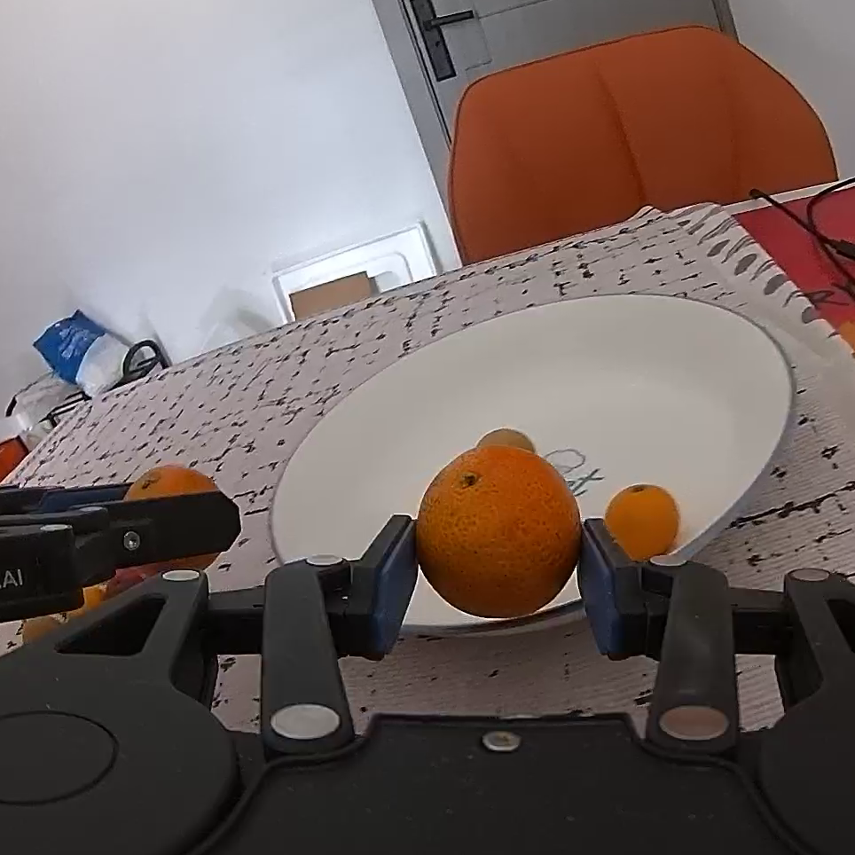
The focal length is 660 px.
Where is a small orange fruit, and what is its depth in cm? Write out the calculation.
Position in the image: (499, 521)
Endpoints: (498, 447), (498, 617)
Apparent size = 617 - 447 = 170 px
Real size ~ 3.4 cm
Depth = focal length * real size / apparent size = 660 * 3.4 / 170 = 13.2 cm
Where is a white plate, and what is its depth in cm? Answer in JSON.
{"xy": [671, 393], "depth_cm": 27.7}
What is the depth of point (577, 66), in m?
0.79
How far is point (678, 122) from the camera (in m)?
0.78
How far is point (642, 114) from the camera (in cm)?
78.2
